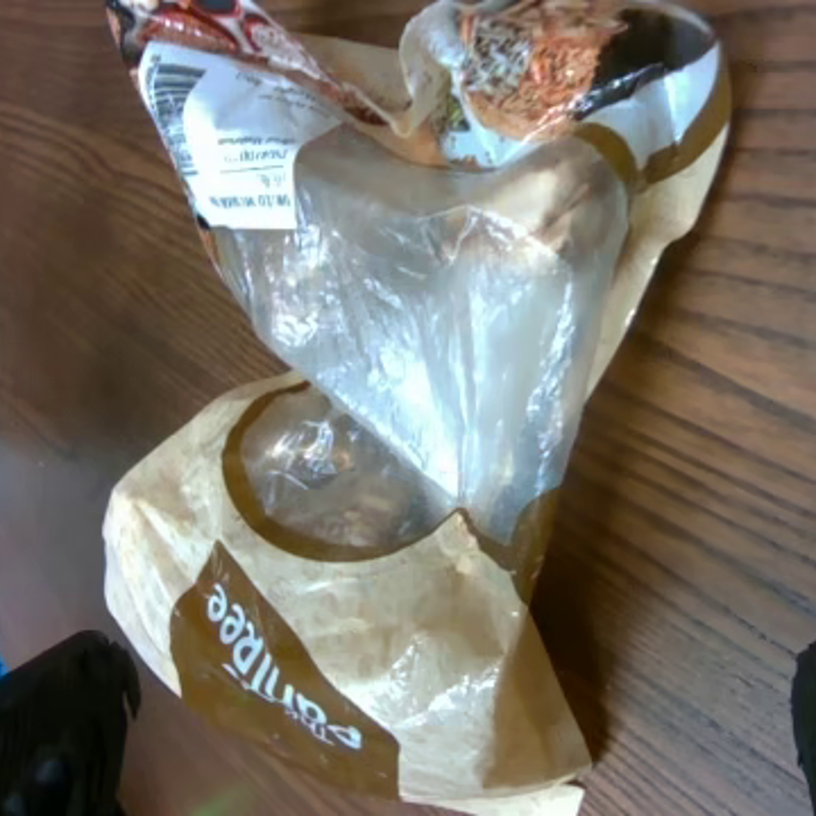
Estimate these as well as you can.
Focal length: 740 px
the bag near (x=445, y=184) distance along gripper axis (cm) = 6.0
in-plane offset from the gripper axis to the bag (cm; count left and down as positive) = [0.6, -5.3]
